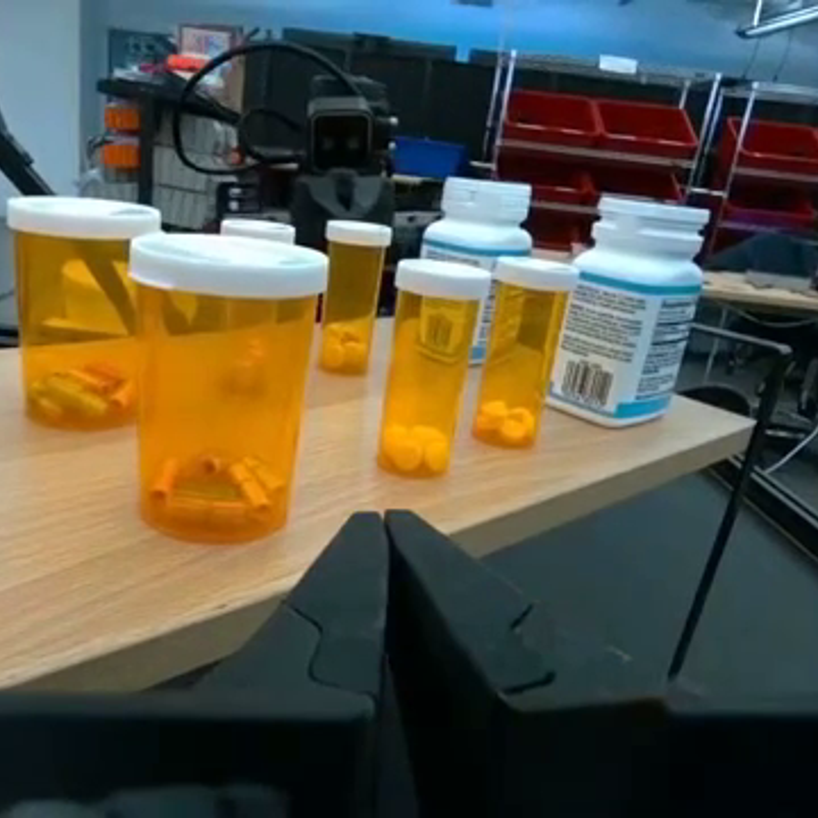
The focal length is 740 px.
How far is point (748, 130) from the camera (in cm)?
433.5
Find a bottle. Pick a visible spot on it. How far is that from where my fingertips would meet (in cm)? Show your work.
Where the fingertips would meet: pixel (379, 536), depth: about 10.9 cm
Bottle: pixel (639, 276), depth: about 26.4 cm
Ahead = object depth - fingertip depth = 26.4 - 10.9 = 15.5 cm
Right of the fingertips: about 10.9 cm
Down from the fingertips: about -6.7 cm
Total distance = sqrt(ahead^2 + right^2 + down^2) = sqrt(15.5^2 + 10.9^2 + (-6.7)^2) = 20.1 cm
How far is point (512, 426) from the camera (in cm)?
25.0
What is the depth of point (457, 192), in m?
0.33
